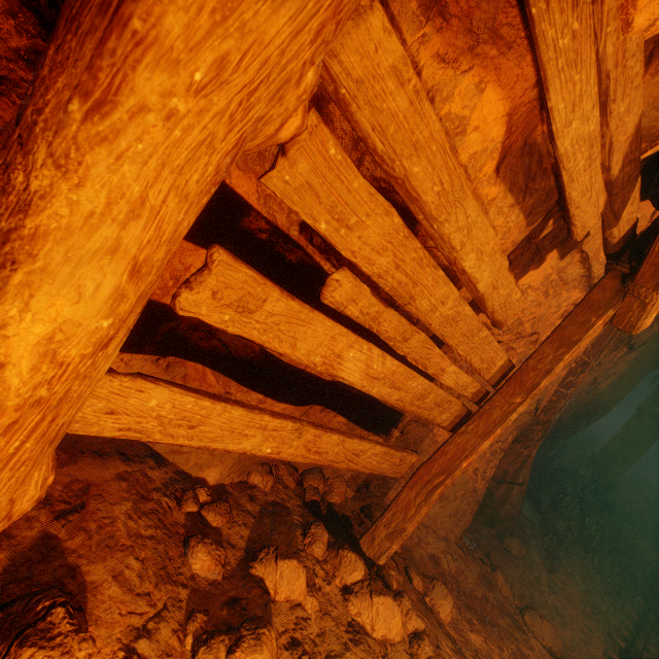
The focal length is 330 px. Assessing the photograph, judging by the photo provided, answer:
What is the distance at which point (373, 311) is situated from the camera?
1.51m

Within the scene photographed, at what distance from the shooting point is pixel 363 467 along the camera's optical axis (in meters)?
2.22

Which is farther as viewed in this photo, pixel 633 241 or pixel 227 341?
pixel 633 241

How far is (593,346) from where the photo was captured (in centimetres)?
406

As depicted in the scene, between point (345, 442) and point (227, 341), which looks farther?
point (227, 341)

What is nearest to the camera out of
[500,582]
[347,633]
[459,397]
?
[347,633]

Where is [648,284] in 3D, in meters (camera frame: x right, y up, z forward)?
(1.99, 0.28, 2.06)

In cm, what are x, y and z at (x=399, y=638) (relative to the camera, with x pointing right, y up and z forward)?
(44, -196, 209)

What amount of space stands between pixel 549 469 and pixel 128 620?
8315 millimetres

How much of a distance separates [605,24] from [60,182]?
195cm

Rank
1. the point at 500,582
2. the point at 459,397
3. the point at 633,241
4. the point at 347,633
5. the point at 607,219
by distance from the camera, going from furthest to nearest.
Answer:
the point at 500,582 → the point at 459,397 → the point at 633,241 → the point at 607,219 → the point at 347,633

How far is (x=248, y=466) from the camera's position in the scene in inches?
107

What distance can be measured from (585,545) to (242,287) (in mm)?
7212

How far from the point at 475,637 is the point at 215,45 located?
4.32 meters

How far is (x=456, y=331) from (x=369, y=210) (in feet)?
3.39

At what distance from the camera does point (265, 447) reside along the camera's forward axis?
1.60m

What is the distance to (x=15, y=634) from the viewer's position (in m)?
1.04

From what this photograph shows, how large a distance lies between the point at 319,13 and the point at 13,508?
1308mm

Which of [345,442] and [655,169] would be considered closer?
[345,442]

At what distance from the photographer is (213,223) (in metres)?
1.56

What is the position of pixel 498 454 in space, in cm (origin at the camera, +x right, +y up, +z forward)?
(214, -158, 417)

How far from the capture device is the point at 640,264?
6.77 ft

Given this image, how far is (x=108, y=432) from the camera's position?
1146 mm
